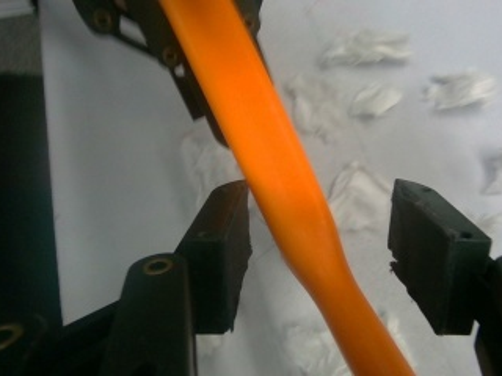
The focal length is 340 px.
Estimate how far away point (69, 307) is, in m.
0.188
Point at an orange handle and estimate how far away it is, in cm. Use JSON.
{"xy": [206, 19], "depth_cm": 8.4}
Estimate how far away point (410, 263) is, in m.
0.089
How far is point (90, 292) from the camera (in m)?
0.191
